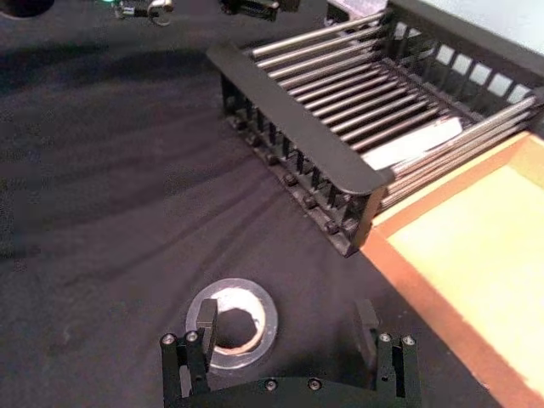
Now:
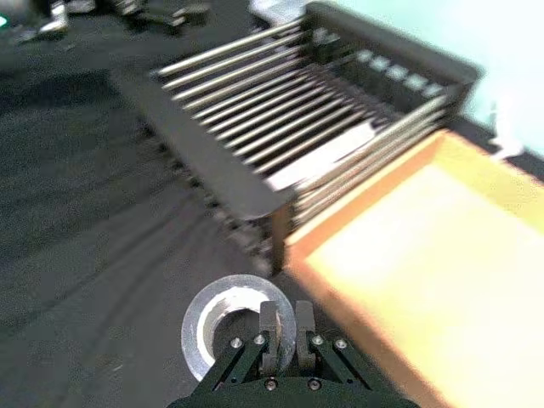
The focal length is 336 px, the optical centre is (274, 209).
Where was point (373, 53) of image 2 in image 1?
[455, 50]
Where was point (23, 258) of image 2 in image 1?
[115, 215]
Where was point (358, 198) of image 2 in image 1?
[438, 189]
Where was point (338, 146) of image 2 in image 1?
[431, 136]
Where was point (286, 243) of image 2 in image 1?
[373, 223]
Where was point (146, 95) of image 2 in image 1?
[243, 73]
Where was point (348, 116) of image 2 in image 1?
[423, 111]
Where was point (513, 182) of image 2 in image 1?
out of view
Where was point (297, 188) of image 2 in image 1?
[392, 170]
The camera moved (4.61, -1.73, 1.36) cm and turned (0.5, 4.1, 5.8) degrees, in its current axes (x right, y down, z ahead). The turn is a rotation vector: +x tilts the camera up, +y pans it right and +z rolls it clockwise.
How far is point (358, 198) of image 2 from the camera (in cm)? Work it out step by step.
In image 1: (438, 189)
Lens distortion: small
Without the rotation = (438, 189) rotated by (-0.5, -4.1, -5.8) degrees = (407, 178)
Parallax in x = 407 - 358 = 49 px
Pixels from centre = 407 - 274 = 133 px
Depth = (focal length * move right - pixels from centre * move ahead) / parallax = (336 * 4.61 - 133 * 1.36) / 49 = (1548.96 - 180.88) / 49 = 1368.08 / 49 = 27.9 cm
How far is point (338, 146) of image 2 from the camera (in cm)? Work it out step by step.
In image 1: (431, 136)
Lens distortion: small
Without the rotation = (431, 136) rotated by (-0.5, -4.1, -5.8) degrees = (395, 127)
Parallax in x = 395 - 338 = 57 px
Pixels from centre = 395 - 274 = 121 px
Depth = (focal length * move right - pixels from centre * move ahead) / parallax = (336 * 4.61 - 121 * 1.36) / 57 = (1548.96 - 164.56) / 57 = 1384.4 / 57 = 24.3 cm
